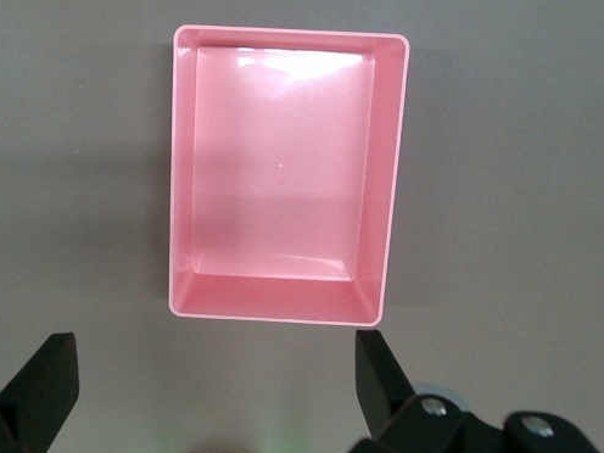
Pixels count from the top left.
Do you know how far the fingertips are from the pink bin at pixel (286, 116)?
roughly 44.7 cm

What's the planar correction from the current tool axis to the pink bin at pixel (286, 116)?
6.4 cm right, 7.4 cm up

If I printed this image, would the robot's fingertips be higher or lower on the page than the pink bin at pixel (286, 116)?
lower

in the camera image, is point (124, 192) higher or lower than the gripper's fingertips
higher

